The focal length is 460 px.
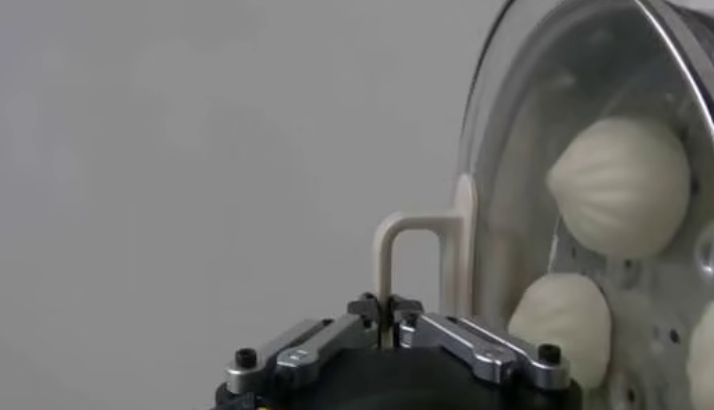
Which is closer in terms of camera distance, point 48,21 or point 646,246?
point 646,246

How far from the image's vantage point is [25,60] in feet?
1.790

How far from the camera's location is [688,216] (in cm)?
21.6

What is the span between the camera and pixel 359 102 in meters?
0.550

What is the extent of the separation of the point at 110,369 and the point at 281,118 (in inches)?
13.57

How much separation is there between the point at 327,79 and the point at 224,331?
0.317m

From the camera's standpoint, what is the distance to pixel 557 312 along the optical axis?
280 mm

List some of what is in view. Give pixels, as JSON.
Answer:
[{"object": "glass lid", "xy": [508, 118]}]

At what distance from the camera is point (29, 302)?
52.0 cm

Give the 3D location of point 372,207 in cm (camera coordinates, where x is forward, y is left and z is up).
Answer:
(53.9, -1.8, -0.3)

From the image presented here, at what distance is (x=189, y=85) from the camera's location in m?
0.547

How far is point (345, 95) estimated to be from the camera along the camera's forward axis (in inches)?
21.65

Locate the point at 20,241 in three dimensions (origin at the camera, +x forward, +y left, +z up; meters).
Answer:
(0.527, 0.391, -0.042)

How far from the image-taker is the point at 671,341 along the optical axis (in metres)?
0.226

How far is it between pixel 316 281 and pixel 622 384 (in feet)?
1.097

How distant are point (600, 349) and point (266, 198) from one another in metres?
0.376

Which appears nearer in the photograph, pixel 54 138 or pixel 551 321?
pixel 551 321

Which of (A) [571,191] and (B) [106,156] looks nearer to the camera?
(A) [571,191]
